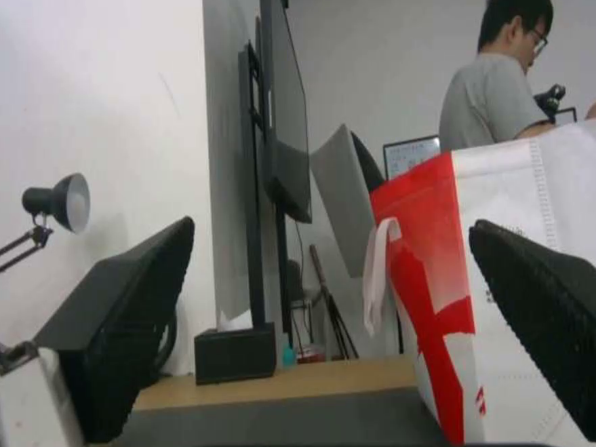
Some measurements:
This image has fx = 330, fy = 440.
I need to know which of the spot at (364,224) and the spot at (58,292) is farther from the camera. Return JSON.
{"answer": "spot at (364,224)"}
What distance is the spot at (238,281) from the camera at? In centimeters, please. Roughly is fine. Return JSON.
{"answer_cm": 117}
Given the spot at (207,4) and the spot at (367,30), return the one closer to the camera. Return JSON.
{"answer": "spot at (207,4)"}
